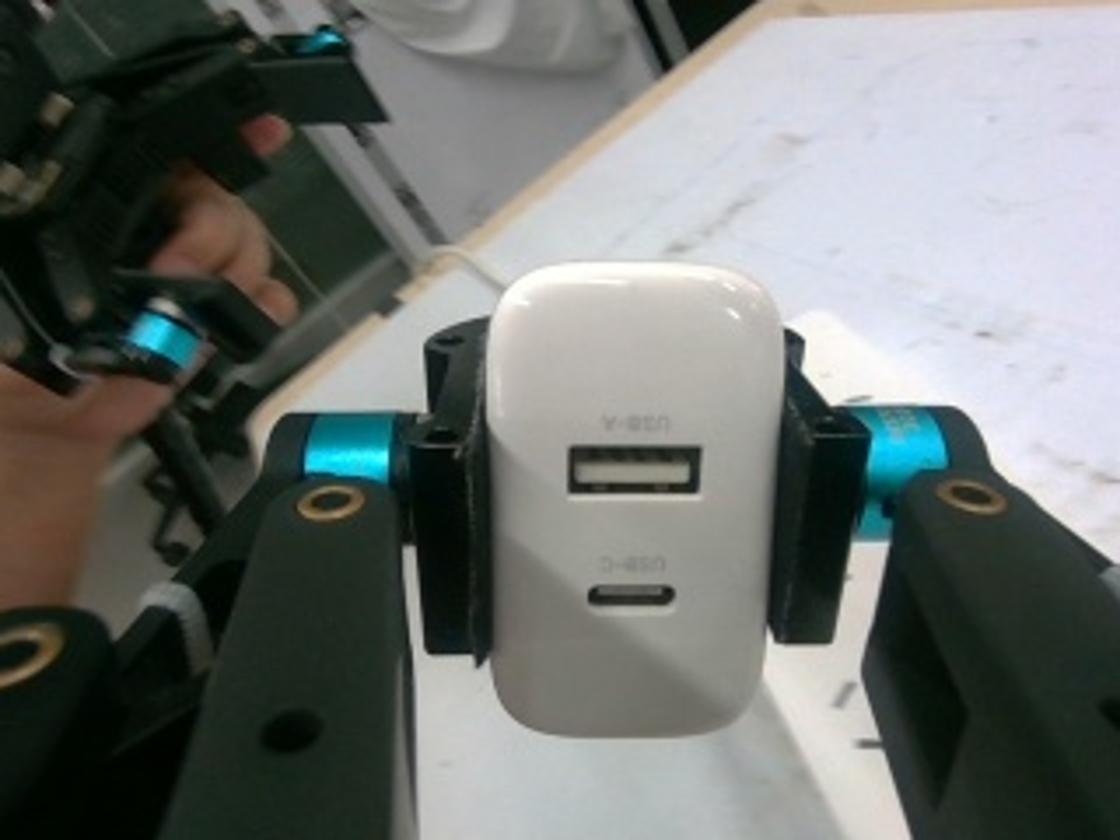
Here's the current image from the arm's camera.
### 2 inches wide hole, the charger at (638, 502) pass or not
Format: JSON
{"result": true}

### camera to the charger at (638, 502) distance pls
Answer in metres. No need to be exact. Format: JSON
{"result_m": 0.09}

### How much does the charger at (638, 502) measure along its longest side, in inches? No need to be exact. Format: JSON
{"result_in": 2}

